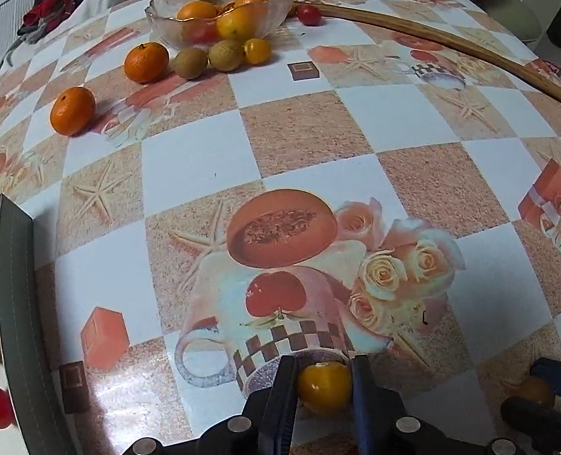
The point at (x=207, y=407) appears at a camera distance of 4.5 in.
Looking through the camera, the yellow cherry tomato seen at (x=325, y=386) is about 3.9 in away.
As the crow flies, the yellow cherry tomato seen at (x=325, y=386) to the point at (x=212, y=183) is 4.6 in.
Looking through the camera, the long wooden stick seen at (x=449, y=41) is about 9.5 in away.
